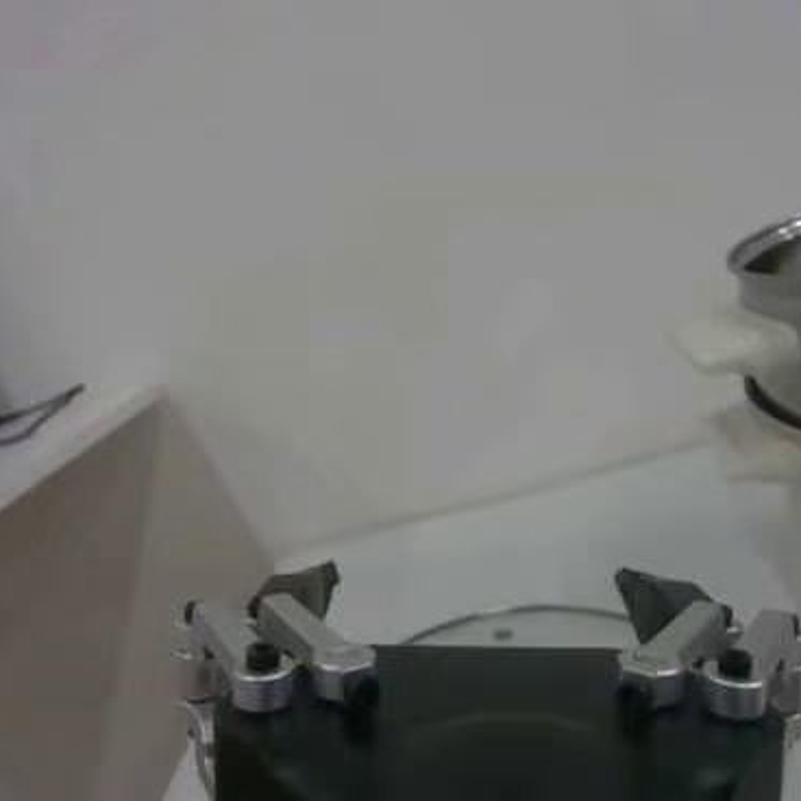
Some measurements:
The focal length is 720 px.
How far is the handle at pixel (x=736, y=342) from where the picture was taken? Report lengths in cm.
34.0 centimetres

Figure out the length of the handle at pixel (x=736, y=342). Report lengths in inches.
2.4 inches

